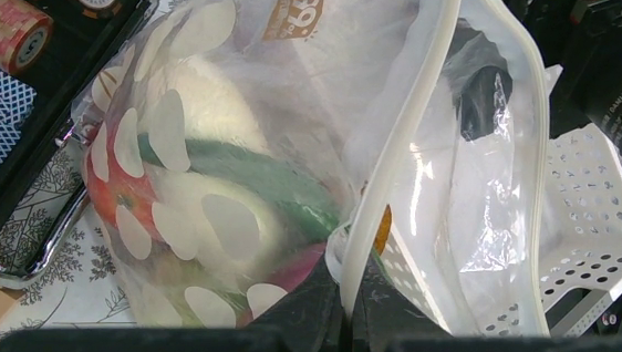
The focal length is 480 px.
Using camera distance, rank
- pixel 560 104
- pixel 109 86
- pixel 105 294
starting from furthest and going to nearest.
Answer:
pixel 105 294 → pixel 109 86 → pixel 560 104

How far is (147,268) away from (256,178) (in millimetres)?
96

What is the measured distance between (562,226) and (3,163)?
0.435m

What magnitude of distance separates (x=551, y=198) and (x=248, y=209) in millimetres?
362

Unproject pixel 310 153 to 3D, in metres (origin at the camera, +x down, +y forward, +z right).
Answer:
(-0.007, 0.141, 0.000)

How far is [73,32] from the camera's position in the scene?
0.307m

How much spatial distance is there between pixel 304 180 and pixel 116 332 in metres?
0.110

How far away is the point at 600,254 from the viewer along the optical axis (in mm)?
398

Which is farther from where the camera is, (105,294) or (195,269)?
(105,294)

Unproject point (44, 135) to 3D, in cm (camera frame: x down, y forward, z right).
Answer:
(-2.2, 28.1, -14.8)

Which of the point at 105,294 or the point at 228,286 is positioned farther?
the point at 105,294

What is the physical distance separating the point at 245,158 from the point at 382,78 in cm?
5.2

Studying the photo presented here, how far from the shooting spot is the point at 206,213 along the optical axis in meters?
0.174

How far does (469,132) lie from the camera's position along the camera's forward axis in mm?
174

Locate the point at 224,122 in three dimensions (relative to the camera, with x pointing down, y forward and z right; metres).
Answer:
(-0.017, 0.157, -0.028)

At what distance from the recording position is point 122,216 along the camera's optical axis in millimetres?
222

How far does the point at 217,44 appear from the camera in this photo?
0.168m

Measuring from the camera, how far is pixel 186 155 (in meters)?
0.171

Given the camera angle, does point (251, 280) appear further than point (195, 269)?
No

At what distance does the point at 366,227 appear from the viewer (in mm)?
101

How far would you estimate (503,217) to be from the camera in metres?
0.188

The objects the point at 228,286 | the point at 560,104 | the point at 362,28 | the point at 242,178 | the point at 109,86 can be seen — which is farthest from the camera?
the point at 109,86
